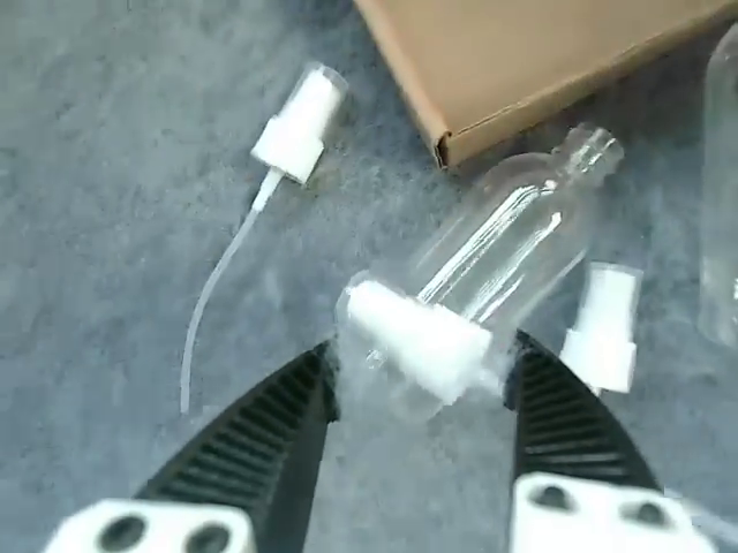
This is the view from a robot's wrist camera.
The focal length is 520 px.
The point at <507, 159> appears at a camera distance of 193 millimetres.
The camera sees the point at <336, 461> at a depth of 206 millimetres.
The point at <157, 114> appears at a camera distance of 221 millimetres.
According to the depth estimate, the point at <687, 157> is 181 millimetres from the camera.
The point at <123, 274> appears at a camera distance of 225 millimetres.
